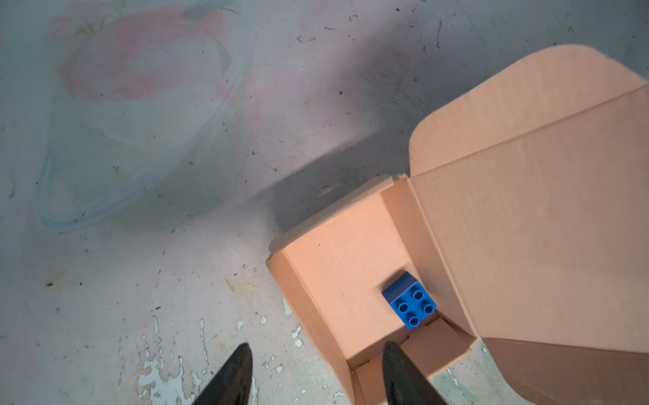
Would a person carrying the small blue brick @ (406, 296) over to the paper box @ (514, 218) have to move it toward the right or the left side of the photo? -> Right
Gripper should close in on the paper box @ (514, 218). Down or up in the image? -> Up
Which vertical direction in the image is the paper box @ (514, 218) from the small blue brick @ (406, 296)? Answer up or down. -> Up
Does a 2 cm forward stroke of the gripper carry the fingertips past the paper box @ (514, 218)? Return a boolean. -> False
